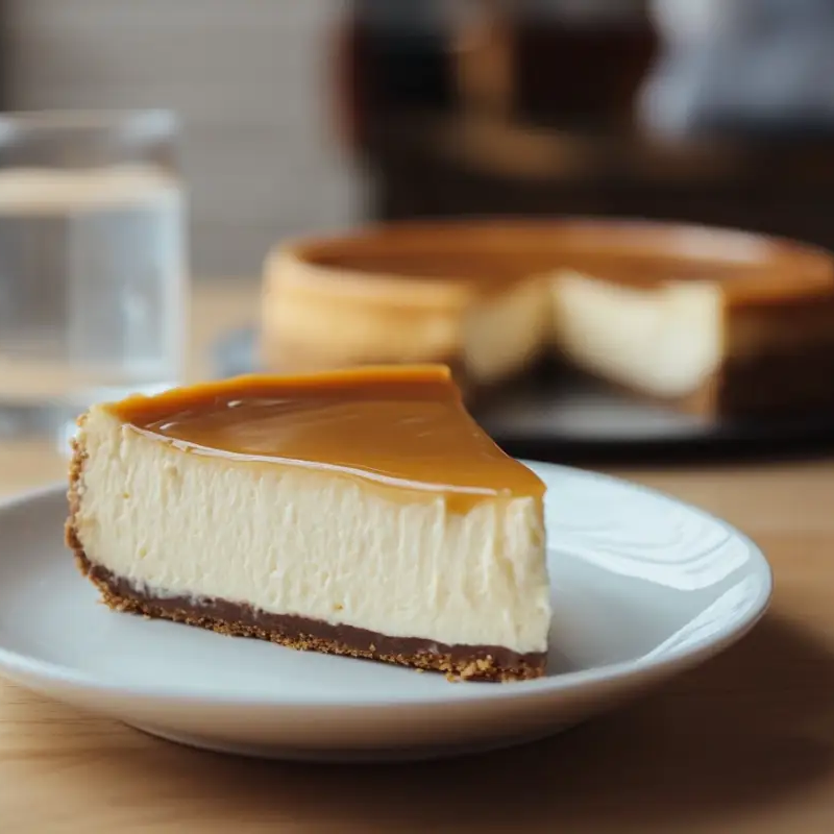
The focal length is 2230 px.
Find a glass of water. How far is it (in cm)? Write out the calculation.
Location: (63, 263)
Edges: (55, 436), (72, 113)
Apparent size = √((72 − 55)² + (436 − 113)²) = 323 px
Actual size ≈ 11.3 cm
Depth = focal length × actual size / apparent size = 2230 × 11.3 / 323 = 78.0 cm
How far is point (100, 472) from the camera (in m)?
0.573
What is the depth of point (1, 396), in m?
0.776
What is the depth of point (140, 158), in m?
0.778
